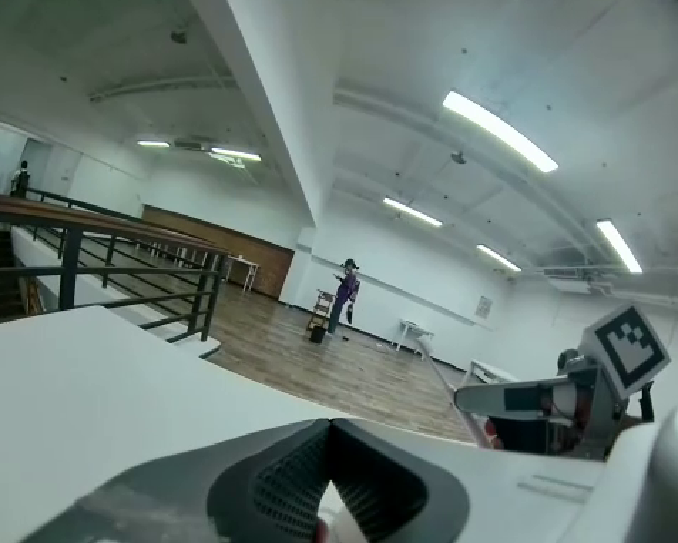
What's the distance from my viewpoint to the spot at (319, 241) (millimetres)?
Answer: Around 5373mm.
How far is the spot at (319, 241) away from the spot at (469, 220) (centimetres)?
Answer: Roughly 340.0cm in a straight line.
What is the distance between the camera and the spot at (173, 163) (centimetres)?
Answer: 523.0cm from the camera.
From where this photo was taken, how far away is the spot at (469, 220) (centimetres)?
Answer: Roughly 419.9cm from the viewpoint.
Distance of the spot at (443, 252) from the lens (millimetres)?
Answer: Around 5339mm.
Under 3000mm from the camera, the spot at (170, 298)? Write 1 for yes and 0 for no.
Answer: 1
